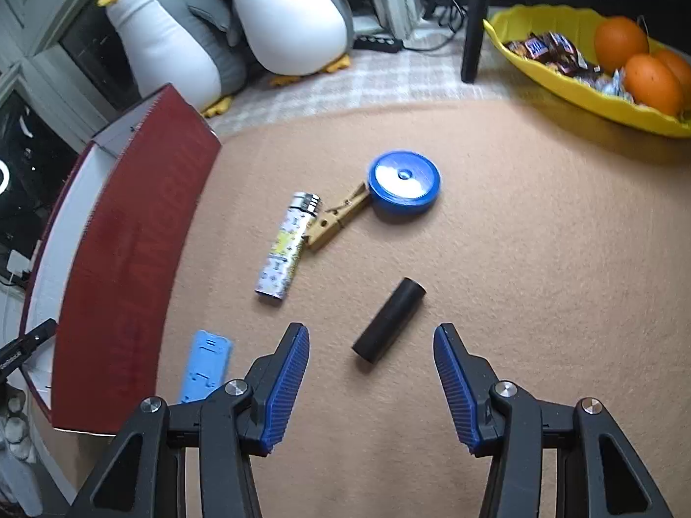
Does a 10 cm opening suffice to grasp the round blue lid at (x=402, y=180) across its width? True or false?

true

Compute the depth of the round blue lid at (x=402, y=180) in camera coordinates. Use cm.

19.7 cm

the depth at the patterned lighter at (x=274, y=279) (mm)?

197 mm

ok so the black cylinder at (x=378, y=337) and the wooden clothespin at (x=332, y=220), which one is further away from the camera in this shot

the wooden clothespin

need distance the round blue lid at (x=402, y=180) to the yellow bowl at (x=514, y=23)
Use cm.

24.3 cm

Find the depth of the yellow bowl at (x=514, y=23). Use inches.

9.0 in

